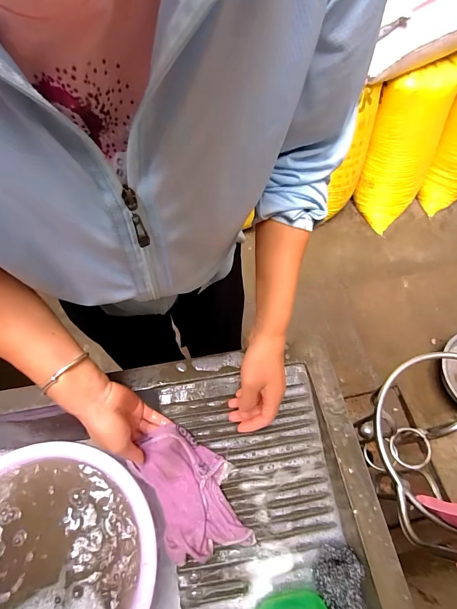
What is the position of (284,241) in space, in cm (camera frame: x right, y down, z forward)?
(6.3, -6.8, 36.9)

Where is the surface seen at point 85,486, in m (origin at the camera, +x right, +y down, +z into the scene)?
(-0.226, 0.289, 0.473)

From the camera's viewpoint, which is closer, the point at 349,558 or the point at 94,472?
the point at 349,558

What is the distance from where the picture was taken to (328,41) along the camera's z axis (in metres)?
0.23

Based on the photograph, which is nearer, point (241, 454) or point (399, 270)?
point (241, 454)

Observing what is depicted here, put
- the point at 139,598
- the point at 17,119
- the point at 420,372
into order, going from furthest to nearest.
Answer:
the point at 420,372, the point at 139,598, the point at 17,119

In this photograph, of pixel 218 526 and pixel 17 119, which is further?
pixel 218 526

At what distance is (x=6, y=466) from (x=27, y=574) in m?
0.16

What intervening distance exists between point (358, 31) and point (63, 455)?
61.4 cm

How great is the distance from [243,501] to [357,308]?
4.193 ft

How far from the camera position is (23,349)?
32.8 centimetres

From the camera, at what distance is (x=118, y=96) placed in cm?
21.7

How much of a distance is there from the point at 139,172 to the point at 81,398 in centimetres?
25.5

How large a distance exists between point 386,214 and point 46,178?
1873 mm

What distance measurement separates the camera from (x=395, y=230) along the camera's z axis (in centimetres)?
176.7

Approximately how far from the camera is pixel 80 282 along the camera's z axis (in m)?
0.31

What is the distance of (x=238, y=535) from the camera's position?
15.35 inches

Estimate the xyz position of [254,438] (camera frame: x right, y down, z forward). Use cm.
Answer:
(3.8, 20.1, 44.7)

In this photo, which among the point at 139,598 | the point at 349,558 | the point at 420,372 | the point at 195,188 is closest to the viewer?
the point at 195,188

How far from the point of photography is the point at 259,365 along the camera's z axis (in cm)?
36.8

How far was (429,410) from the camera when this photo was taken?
4.131 ft

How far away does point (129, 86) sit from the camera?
21.5 centimetres

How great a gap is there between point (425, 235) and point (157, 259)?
6.164 feet
